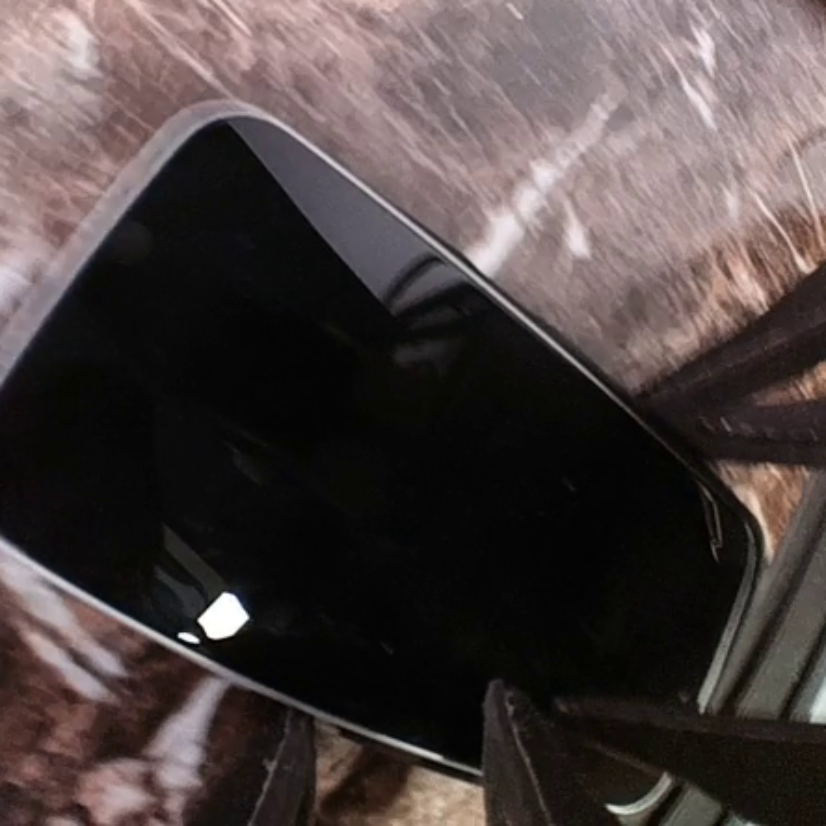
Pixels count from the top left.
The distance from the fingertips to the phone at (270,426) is 5.1 centimeters.
